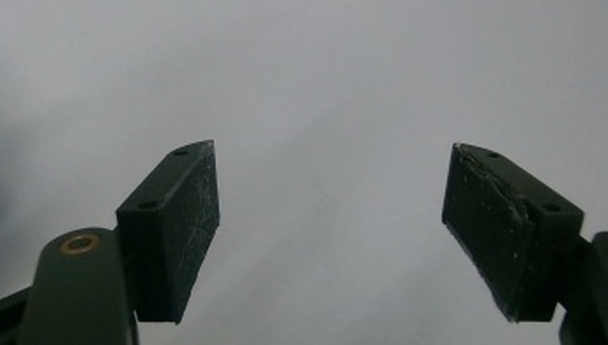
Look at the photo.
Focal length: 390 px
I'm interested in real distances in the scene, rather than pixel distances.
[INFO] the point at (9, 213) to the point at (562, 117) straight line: 28.8 centimetres
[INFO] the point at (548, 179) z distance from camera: 20.2 centimetres
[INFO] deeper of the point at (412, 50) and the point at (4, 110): the point at (412, 50)
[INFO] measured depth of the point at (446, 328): 16.8 centimetres
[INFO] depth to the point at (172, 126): 19.4 centimetres
